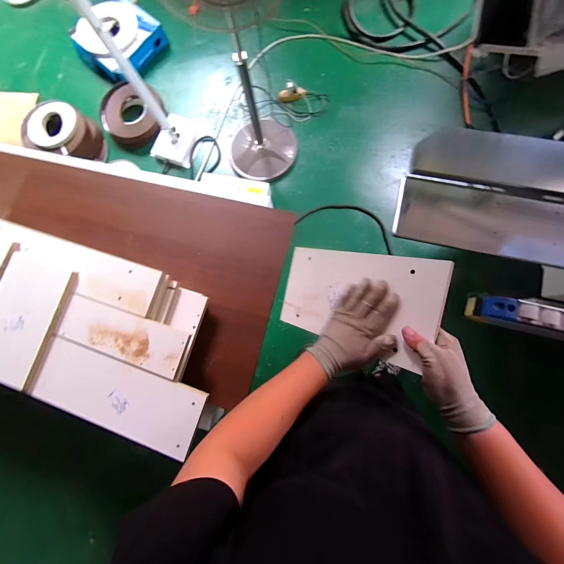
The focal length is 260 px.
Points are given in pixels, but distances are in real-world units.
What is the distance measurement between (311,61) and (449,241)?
4.619 feet

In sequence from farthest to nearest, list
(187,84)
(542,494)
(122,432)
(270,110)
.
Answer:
(187,84)
(270,110)
(122,432)
(542,494)

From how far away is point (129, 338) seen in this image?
61.4 cm

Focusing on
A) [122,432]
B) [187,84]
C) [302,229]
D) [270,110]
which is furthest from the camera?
[187,84]

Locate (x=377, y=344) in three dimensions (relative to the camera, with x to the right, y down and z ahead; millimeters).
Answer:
(161, 105, 429)

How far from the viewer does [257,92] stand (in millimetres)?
1723

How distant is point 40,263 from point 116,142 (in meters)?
1.57

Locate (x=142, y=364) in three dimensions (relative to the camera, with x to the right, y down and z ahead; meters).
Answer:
(-0.328, 0.194, 0.601)

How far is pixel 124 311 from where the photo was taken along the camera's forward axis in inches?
24.89

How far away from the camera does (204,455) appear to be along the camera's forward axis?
0.33 m

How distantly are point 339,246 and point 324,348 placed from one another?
1133 mm

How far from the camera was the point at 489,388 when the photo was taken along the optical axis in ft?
4.54

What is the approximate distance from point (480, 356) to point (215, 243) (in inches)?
60.11

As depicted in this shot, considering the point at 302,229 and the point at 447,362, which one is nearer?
the point at 447,362

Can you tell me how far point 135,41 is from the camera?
1.77 meters

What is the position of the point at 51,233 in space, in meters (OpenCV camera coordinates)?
(-0.675, -0.142, 0.749)

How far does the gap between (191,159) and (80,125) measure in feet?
2.40

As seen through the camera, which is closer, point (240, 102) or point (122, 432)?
point (122, 432)

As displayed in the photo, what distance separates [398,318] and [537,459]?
155.0cm

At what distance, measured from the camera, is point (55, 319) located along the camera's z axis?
62.0 centimetres

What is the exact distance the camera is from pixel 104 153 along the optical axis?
1.75 meters

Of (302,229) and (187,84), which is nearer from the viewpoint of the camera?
(302,229)

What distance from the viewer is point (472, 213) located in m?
1.26
